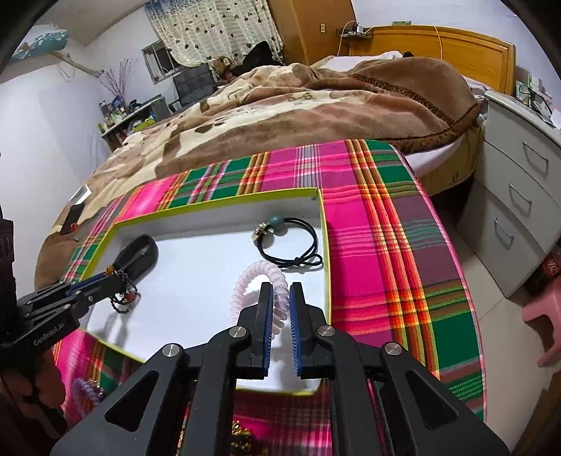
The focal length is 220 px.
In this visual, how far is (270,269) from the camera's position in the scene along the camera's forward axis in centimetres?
13.8

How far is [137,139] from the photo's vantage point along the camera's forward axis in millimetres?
1062

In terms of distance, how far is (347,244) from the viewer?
0.172 metres

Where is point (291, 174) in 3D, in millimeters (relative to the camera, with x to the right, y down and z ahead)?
(15, -75, 261)

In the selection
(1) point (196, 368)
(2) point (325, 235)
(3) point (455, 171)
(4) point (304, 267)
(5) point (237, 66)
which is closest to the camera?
(1) point (196, 368)

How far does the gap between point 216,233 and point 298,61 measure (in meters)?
2.108

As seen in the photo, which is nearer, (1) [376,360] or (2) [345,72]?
(1) [376,360]

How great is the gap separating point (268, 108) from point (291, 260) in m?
0.712

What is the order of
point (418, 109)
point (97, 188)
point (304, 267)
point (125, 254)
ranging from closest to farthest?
point (304, 267) < point (125, 254) < point (418, 109) < point (97, 188)

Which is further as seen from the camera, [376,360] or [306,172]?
[306,172]

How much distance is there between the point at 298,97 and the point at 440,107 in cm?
54.5

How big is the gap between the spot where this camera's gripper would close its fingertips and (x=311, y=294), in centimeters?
3.1

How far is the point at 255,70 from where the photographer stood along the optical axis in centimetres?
107.6

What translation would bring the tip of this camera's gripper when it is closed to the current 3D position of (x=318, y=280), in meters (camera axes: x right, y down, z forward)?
(0.028, -0.003, 0.027)

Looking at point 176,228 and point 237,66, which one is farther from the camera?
point 237,66

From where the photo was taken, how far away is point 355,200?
0.204m

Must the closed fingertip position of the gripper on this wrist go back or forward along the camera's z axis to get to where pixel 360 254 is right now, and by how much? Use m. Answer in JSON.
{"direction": "forward", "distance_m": 0.034}

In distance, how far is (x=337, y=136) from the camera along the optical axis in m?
0.430

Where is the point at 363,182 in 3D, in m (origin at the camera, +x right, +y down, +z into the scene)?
(0.093, -0.058, 0.220)

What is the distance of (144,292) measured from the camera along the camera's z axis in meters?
0.188

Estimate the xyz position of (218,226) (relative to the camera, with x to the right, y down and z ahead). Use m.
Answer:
(-0.064, -0.009, 0.223)

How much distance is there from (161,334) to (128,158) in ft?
3.236

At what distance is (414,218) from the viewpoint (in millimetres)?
171

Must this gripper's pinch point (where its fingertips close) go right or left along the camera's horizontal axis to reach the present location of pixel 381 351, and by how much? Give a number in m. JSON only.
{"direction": "right", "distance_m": 0.037}

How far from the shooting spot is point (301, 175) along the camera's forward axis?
254 millimetres

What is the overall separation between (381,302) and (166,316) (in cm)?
17.5

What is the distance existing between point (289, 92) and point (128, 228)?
0.910 metres
